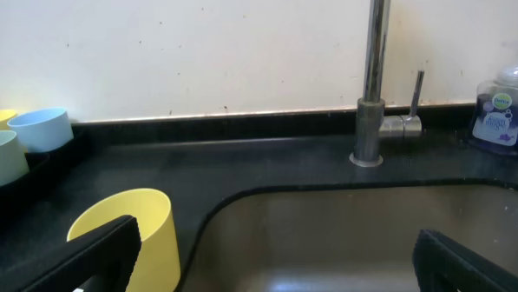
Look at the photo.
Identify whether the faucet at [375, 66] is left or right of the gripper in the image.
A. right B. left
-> A
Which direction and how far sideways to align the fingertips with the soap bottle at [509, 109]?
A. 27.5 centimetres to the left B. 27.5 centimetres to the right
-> B
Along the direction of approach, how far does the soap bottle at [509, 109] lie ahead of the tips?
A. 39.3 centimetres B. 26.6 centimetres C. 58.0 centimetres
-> B
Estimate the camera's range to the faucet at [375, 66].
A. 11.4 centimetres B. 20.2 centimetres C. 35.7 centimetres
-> C
